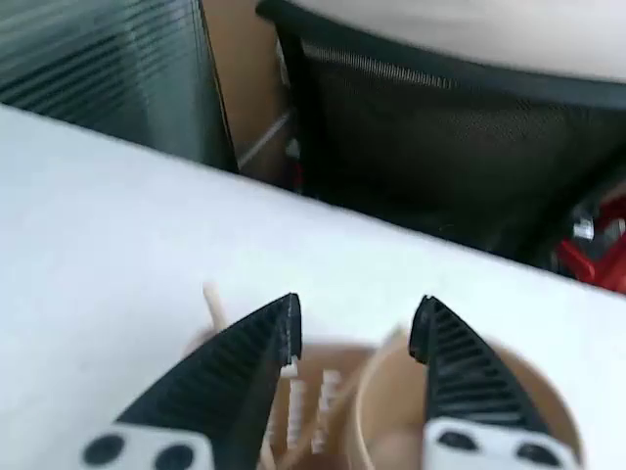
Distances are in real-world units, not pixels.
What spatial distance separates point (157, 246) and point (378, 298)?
220 mm

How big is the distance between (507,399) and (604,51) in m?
0.454

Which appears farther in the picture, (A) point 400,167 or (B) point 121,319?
(A) point 400,167

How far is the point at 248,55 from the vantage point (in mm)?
1186

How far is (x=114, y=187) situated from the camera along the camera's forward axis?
1.608 feet

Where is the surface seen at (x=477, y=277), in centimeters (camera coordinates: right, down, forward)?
(15.1, 4.1, 42.9)

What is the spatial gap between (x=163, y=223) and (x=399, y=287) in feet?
0.813

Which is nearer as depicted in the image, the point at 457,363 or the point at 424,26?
the point at 457,363

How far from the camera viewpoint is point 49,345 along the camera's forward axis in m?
0.354

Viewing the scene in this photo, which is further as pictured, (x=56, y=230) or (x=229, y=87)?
(x=229, y=87)

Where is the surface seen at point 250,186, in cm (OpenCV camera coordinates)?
(-8.2, -5.6, 50.5)

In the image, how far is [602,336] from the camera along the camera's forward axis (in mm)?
390

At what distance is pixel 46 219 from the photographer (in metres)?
0.450

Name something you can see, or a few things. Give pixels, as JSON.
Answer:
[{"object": "cup", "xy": [382, 421]}]

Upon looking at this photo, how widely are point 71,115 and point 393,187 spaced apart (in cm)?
63.8

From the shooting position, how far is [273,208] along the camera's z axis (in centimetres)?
48.2

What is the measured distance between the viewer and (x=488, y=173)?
0.592 m

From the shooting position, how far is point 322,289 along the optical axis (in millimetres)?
410
